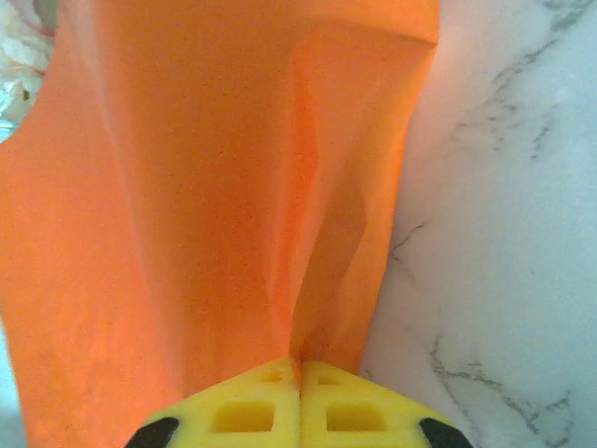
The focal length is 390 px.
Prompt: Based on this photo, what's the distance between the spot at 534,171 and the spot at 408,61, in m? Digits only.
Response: 0.040

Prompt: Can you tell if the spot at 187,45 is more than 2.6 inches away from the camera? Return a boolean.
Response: true

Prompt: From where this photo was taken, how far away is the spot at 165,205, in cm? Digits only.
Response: 15.8

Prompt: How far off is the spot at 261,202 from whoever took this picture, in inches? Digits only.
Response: 5.4

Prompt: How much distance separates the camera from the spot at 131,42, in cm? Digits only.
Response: 15.1

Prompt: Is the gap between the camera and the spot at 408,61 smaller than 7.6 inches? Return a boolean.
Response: true

